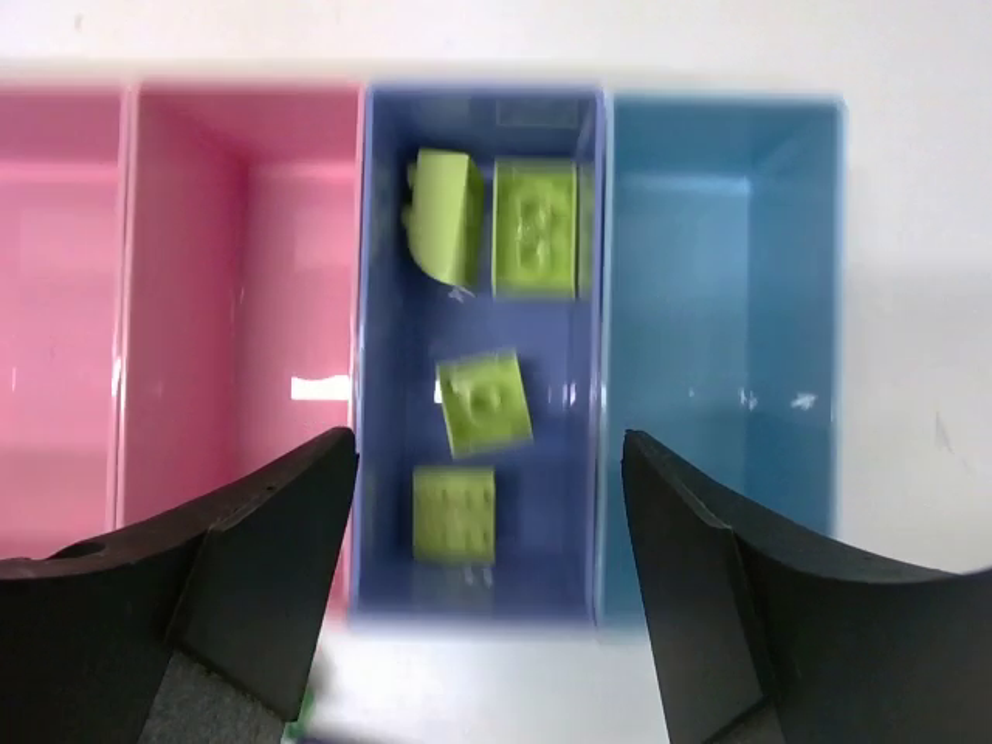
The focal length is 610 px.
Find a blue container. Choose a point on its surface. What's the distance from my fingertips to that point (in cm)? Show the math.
Where the fingertips would meet: pixel (485, 445), depth: about 14.9 cm
Blue container: pixel (419, 324), depth: about 25.1 cm
Forward = object depth - fingertip depth = 25.1 - 14.9 = 10.2 cm
Right of the fingertips: about -3.1 cm
Down from the fingertips: about -3.7 cm
Distance = sqrt(forward^2 + right^2 + down^2) = sqrt(10.2^2 + (-3.1)^2 + (-3.7)^2) = 11.3 cm
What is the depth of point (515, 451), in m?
0.251
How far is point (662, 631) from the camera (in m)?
0.110
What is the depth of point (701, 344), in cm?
25.2
